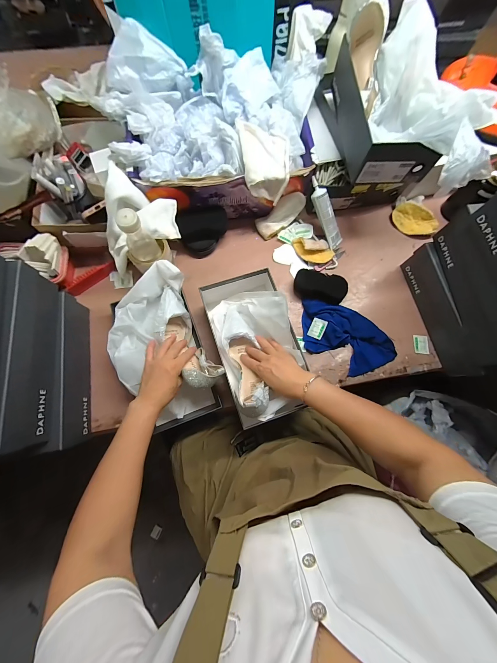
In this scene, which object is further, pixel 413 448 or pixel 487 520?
pixel 413 448

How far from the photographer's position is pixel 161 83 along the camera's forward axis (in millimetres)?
545

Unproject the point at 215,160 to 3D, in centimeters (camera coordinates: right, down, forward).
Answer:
(-6.9, -35.9, 52.0)

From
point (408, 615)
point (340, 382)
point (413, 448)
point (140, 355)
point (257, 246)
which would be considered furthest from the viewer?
point (257, 246)

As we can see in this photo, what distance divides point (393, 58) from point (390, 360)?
593mm

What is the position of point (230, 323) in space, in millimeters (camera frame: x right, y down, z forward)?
(-41, -17, 545)

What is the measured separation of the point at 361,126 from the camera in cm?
47.3

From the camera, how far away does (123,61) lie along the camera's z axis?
0.507 meters

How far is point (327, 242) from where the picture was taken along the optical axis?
62.4 centimetres

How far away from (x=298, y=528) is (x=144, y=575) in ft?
3.734

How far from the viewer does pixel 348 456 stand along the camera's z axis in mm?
502

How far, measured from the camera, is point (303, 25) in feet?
1.933

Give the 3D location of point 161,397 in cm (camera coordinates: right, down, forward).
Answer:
(-15.4, 11.6, 43.5)

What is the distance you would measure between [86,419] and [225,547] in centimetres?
40.4

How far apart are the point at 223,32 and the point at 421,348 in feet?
2.630

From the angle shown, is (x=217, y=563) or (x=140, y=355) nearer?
(x=217, y=563)

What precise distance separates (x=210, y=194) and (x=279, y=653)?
0.670 m

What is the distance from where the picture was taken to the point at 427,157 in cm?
47.8

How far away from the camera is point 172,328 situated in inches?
21.69

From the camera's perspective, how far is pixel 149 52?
50.9 centimetres

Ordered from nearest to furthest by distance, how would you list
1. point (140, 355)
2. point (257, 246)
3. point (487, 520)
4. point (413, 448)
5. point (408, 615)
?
1. point (408, 615)
2. point (487, 520)
3. point (413, 448)
4. point (140, 355)
5. point (257, 246)

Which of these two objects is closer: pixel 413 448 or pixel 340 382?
pixel 413 448

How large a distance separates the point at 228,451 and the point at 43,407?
348 mm
